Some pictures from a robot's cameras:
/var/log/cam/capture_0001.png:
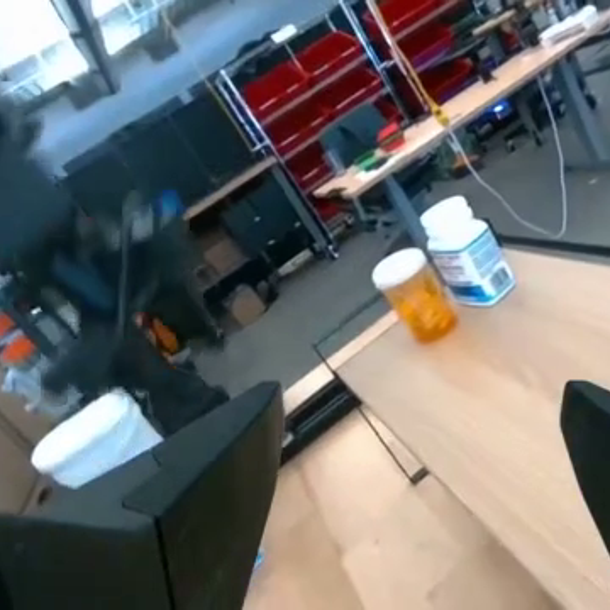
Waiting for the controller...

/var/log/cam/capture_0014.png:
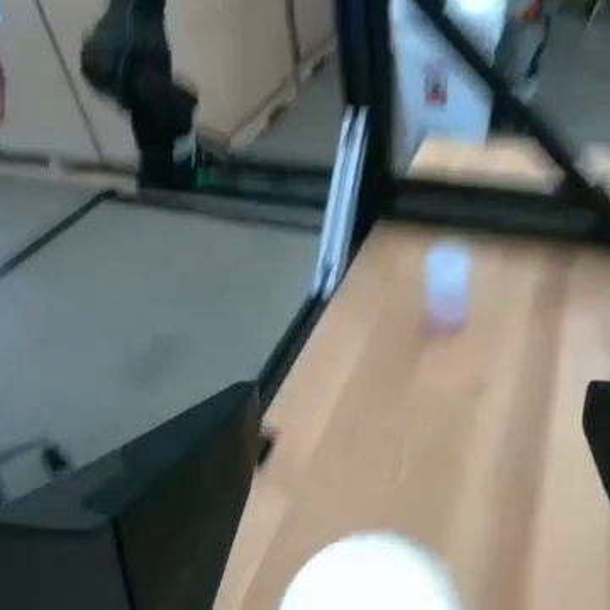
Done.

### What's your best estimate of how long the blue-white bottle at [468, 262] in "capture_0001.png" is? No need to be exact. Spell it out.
Four inches.

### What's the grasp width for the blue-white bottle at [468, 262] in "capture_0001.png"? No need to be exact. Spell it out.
Two inches.

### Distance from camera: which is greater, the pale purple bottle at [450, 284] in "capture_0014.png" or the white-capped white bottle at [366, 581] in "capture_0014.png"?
The pale purple bottle.

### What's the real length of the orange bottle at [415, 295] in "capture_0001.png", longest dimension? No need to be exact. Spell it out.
Three inches.

